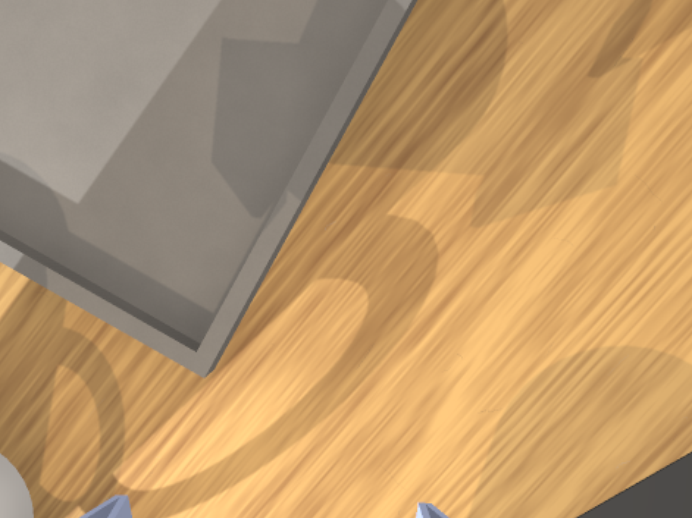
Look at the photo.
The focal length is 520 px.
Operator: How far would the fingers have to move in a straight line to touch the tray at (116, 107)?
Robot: 6.5 inches.
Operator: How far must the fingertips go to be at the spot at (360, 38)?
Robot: 6.7 inches.
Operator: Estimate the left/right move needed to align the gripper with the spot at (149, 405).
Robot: Left 2.3 inches.
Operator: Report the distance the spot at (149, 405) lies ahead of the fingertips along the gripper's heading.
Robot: 3.0 inches.
